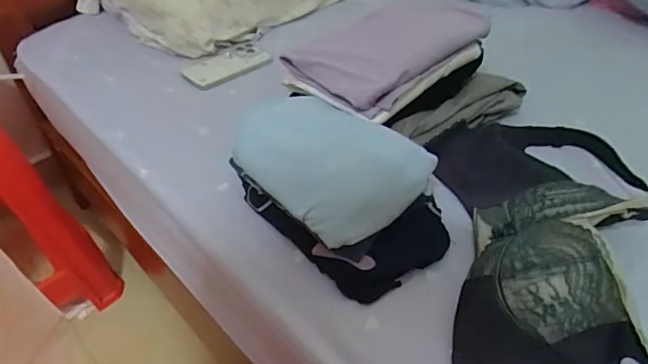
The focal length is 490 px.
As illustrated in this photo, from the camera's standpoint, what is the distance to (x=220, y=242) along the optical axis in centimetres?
57.8

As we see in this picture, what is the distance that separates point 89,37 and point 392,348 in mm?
791

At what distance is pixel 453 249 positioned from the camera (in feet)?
1.78

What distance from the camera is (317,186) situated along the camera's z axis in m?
0.48

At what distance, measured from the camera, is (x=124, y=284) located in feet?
3.68

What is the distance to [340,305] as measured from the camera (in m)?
0.49

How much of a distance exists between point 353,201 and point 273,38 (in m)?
0.56

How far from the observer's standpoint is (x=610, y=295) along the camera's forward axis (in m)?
0.41

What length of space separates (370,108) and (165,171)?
0.946ft

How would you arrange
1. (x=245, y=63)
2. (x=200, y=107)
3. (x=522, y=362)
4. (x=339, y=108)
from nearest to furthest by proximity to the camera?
1. (x=522, y=362)
2. (x=339, y=108)
3. (x=200, y=107)
4. (x=245, y=63)

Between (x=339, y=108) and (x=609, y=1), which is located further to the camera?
(x=609, y=1)

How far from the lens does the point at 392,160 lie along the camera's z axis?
488 mm

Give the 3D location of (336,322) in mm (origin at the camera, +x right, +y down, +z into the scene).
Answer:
(12, 139, 485)

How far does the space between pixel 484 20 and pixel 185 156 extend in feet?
1.40

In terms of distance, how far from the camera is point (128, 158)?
2.275ft

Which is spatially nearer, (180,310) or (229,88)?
(229,88)

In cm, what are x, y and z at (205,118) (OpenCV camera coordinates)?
(-17.5, -9.4, 72.2)

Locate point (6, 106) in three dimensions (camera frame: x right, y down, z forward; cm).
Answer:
(-79.6, -18.9, 121.6)

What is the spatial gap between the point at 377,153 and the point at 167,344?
0.67 metres

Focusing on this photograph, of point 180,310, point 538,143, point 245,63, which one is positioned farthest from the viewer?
point 180,310

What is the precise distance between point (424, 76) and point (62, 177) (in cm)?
102.4

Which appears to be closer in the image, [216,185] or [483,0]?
[216,185]

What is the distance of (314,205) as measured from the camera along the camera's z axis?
1.564 feet
